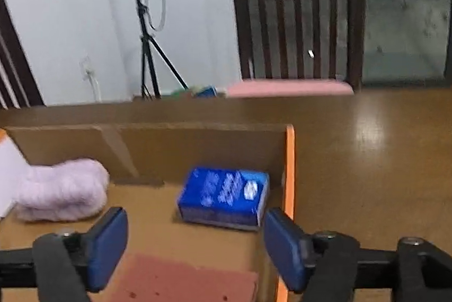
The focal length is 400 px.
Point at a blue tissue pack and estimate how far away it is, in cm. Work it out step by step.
Position in the image: (223, 198)
Endpoints: (181, 192), (265, 202)
Span in pixels = √((265 - 181)² + (202 - 192)²) = 85 px
True span ≈ 7.6 cm
Depth = focal length × true span / span in pixels = 400 × 7.6 / 85 = 35.8 cm
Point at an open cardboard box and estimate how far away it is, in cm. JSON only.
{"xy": [289, 165], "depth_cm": 29.4}
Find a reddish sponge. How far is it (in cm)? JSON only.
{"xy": [191, 290], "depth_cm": 24.7}
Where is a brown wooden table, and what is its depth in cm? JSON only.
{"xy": [408, 133], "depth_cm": 41.1}
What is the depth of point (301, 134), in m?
0.445
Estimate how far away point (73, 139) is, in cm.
39.5
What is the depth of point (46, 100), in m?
1.314
